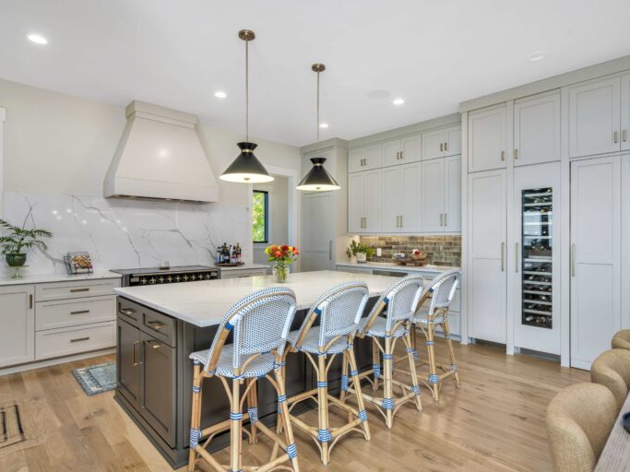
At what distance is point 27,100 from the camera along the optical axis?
12.7 ft

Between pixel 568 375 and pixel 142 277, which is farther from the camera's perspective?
pixel 142 277

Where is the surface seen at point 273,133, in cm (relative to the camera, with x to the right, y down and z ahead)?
(-63, -155, 559)

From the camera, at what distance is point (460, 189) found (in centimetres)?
462

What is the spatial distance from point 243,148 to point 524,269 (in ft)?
10.2

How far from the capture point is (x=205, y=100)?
4.25 meters

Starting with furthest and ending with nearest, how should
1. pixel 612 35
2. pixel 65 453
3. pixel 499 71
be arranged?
pixel 499 71, pixel 612 35, pixel 65 453

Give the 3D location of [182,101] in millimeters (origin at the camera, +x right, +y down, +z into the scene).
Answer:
(-1537, -1553, 4303)

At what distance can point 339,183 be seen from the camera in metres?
5.90

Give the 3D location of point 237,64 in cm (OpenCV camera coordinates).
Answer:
(-70, -156, 336)

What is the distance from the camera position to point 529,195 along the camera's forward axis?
3.87m

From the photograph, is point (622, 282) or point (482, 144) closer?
point (622, 282)

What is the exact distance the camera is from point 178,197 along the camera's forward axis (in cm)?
453

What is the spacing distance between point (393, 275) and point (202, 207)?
2.80m

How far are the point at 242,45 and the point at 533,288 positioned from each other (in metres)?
3.66

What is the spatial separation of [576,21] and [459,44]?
0.80m

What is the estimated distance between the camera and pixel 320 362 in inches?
84.3

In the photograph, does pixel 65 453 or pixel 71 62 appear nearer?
pixel 65 453

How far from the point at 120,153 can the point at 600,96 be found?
16.1 ft

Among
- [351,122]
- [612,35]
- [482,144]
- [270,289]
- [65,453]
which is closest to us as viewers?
[270,289]

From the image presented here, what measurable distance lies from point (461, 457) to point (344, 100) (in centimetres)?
358

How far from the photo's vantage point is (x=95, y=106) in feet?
14.0

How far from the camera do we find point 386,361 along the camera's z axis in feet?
8.19
